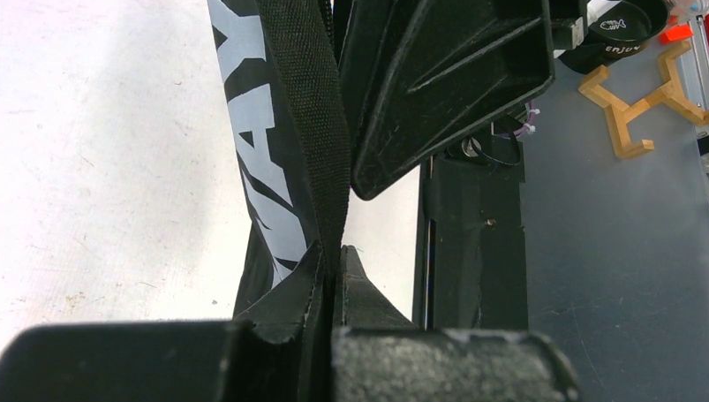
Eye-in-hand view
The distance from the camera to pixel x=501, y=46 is 13.4 cm.
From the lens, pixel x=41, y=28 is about 41.7 cm away.
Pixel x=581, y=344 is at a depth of 50.0 cm.
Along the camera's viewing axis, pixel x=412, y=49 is 12.1 cm out.
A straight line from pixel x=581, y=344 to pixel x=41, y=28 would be 75.5 cm long.
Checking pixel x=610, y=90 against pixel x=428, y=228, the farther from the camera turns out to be pixel x=610, y=90.
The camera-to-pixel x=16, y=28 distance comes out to 41.0 cm.
